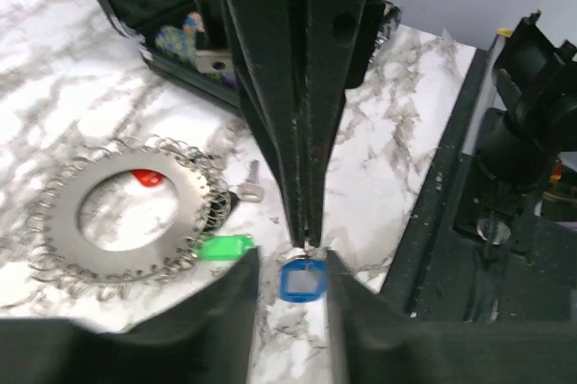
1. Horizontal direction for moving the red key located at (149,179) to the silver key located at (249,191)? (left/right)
right
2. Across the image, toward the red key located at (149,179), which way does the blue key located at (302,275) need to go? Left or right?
left
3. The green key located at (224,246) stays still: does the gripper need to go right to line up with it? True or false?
false
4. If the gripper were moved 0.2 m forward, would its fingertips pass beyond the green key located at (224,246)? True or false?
true
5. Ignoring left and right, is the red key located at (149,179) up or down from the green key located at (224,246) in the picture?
up
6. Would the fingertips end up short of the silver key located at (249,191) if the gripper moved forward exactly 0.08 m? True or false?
true
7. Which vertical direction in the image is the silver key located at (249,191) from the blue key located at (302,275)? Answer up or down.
up
